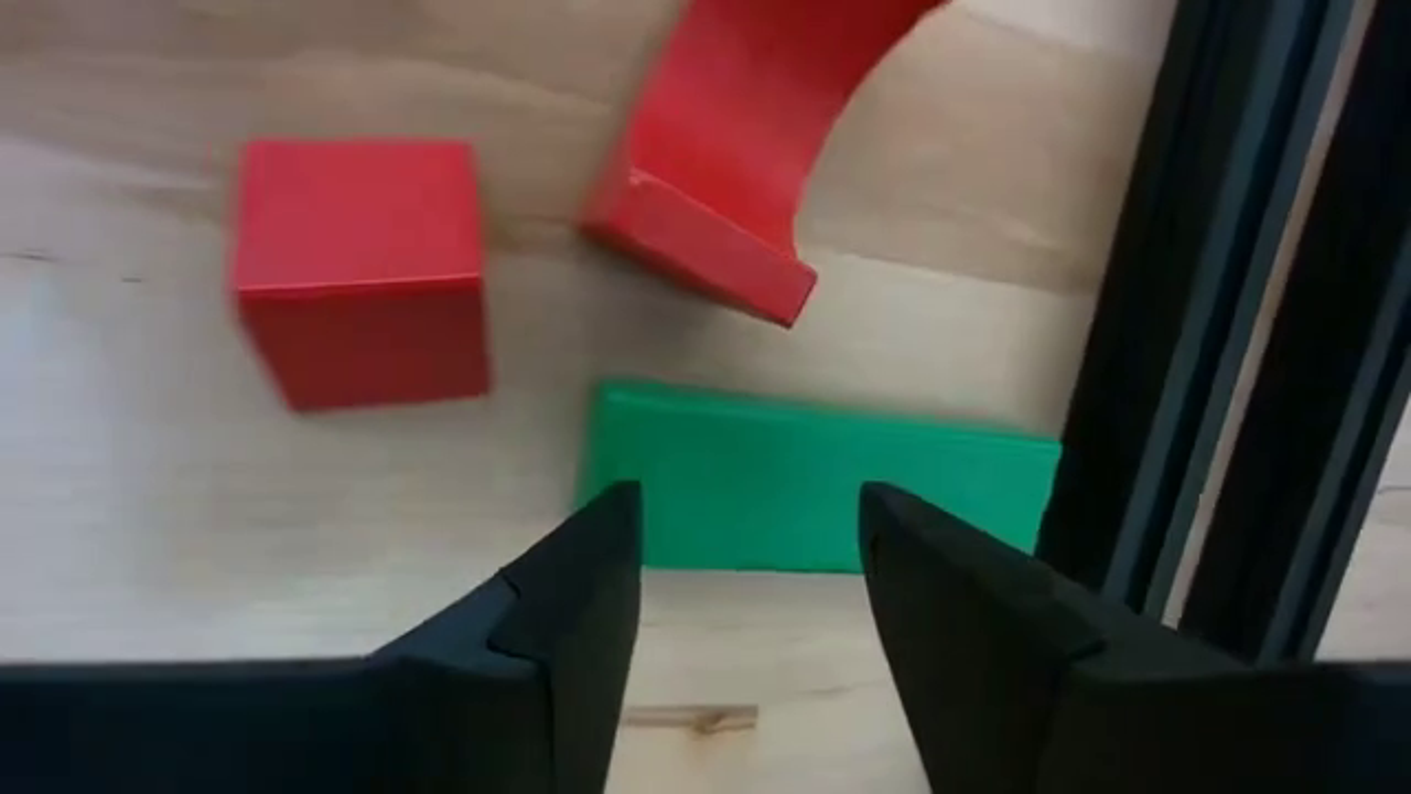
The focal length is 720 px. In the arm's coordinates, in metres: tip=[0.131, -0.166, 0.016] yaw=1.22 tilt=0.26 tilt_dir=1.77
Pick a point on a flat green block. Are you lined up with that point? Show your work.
Flat green block: at (816, 473)
Spot straight below the gripper: (733, 473)
Gap right in the image ≈ 0.017 m
Gap up in the image ≈ -0.002 m
Image right, in the arm's axes = (cos(yaw), sin(yaw)) = (cos(1.22), sin(1.22)) = (0.344, 0.939)
Image up, in the arm's axes = (-sin(yaw), cos(yaw)) = (-0.939, 0.344)
Move = gap right · image right + gap up · image up = 0.017 · (0.344, 0.939) + (-0.002) · (-0.939, 0.344) = (0.008, 0.015) m
New position = tip + move = (0.131, -0.166) + (0.008, 0.015) = (0.139, -0.151) m
Length of the move = √(0.008² + 0.015²) = 0.017 m
Lined up (within 0.02 m)? 0.017 < 0.02, so yes
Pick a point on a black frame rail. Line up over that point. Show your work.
Black frame rail: at (1235, 331)
Spot straight below the gripper: (733, 473)
Gap right in the image ≈ 0.118 m
Gap up in the image ≈ 0.022 m
Image right, in the arm's axes = (cos(yaw), sin(yaw)) = (cos(1.22), sin(1.22)) = (0.344, 0.939)
Image up, in the arm's axes = (-sin(yaw), cos(yaw)) = (-0.939, 0.344)
Move = gap right · image right + gap up · image up = 0.118 · (0.344, 0.939) + 0.022 · (-0.939, 0.344) = (0.020, 0.118) m
New position = tip + move = (0.131, -0.166) + (0.020, 0.118) = (0.151, -0.048) m
Length of the move = √(0.020² + 0.118²) = 0.120 m
Already lined up (within 0.02 m)? 0.120 ≥ 0.02, so no
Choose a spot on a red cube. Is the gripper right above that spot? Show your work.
Red cube: at (358, 272)
Spot straight below the gripper: (733, 473)
Gap right in the image ≈ -0.056 m
Gap up in the image ≈ 0.037 m
Image right, in the arm's axes = (cos(yaw), sin(yaw)) = (cos(1.22), sin(1.22)) = (0.344, 0.939)
Image up, in the arm's axes = (-sin(yaw), cos(yaw)) = (-0.939, 0.344)
Move = gap right · image right + gap up · image up = -0.056 · (0.344, 0.939) + 0.037 · (-0.939, 0.344) = (-0.054, -0.040) m
New position = tip + move = (0.131, -0.166) + (-0.054, -0.040) = (0.077, -0.206) m
Length of the move = √((-0.054)² + (-0.040)²) = 0.067 m
Lined up (within 0.02 m)? 0.067 ≥ 0.02, so no
